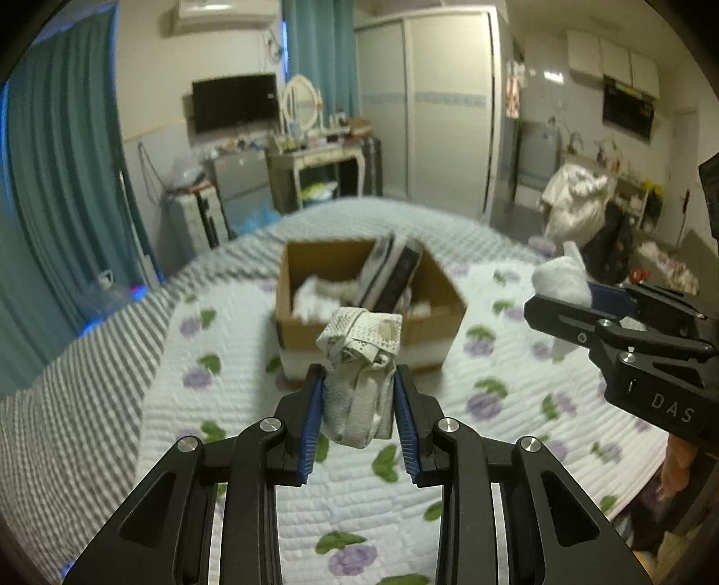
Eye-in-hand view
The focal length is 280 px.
> I want to know how far the dark-and-white packet @ (393, 276) is from pixel (339, 504). [centimeters]
Just about 27.6 centimeters.
> Estimate how far from the lens pixel (339, 504) is. [centimeters]
22.7 centimeters, roughly.
> Depth comparison between pixel (481, 270) and the dark-and-white packet @ (393, 276): which is farther?
It would be pixel (481, 270).
> which is nearer, pixel (252, 400) or pixel (378, 84)
Pixel (252, 400) is the nearer one.
> Give me the range from the camera to pixel (161, 418). [centimeters]
27.1 centimeters or so.
> Verify: pixel (265, 295) has smaller depth from the camera than pixel (559, 238). Answer yes or no.
yes
